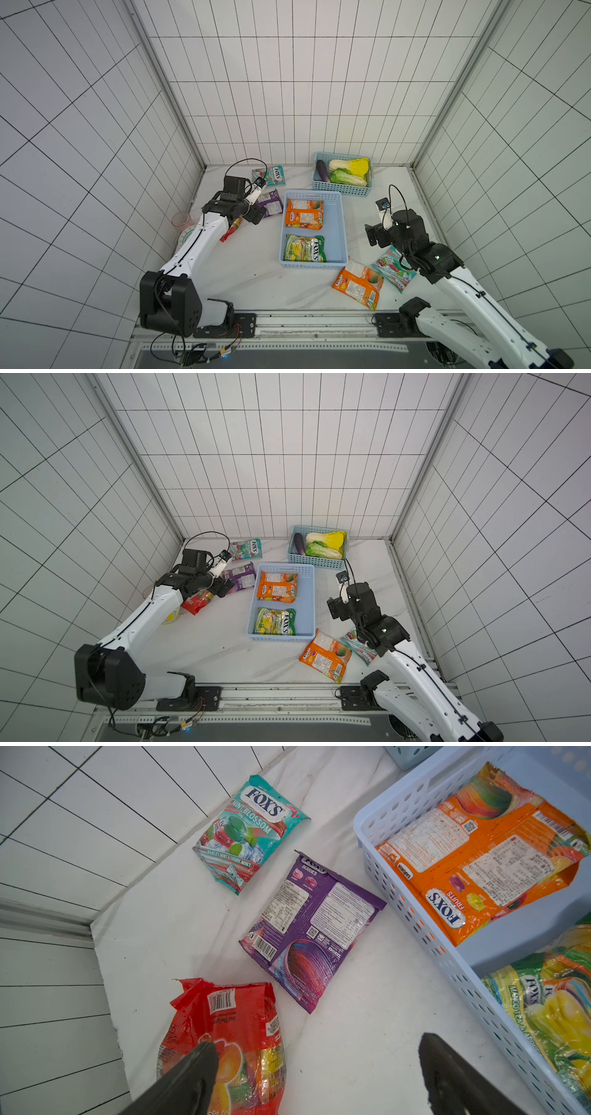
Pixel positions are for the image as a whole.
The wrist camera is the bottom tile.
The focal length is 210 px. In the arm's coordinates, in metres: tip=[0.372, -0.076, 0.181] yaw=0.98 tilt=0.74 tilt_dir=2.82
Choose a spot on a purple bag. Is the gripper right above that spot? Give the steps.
Purple bag: pixel (313, 925)
Spot straight below the gripper: (338, 1009)
Offset right in the image ≈ -0.025 m
Offset up in the image ≈ 0.094 m
Image right, in the arm's axes = (cos(yaw), sin(yaw)) = (cos(0.98), sin(0.98)) = (0.557, 0.830)
Image up, in the arm's axes = (-sin(yaw), cos(yaw)) = (-0.830, 0.557)
Move = offset right · image right + offset up · image up = -0.025 · (0.557, 0.830) + 0.094 · (-0.830, 0.557) = (-0.092, 0.032) m
Goal = tip + move = (0.372, -0.076) + (-0.092, 0.032) = (0.280, -0.044) m
Distance to move = √((-0.092)² + 0.032²) = 0.097 m
Lined up (within 0.02 m)? 0.097 ≥ 0.02, so no
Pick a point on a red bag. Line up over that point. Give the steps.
Red bag: pixel (236, 1023)
Spot straight below the gripper: (338, 1009)
Offset right in the image ≈ -0.108 m
Offset up in the image ≈ -0.011 m
Image right, in the arm's axes = (cos(yaw), sin(yaw)) = (cos(0.98), sin(0.98)) = (0.557, 0.830)
Image up, in the arm's axes = (-sin(yaw), cos(yaw)) = (-0.830, 0.557)
Move = offset right · image right + offset up · image up = -0.108 · (0.557, 0.830) + (-0.011) · (-0.830, 0.557) = (-0.051, -0.096) m
Goal = tip + move = (0.372, -0.076) + (-0.051, -0.096) = (0.321, -0.172) m
Distance to move = √((-0.051)² + (-0.096)²) = 0.109 m
Already lined up (within 0.02 m)? 0.109 ≥ 0.02, so no
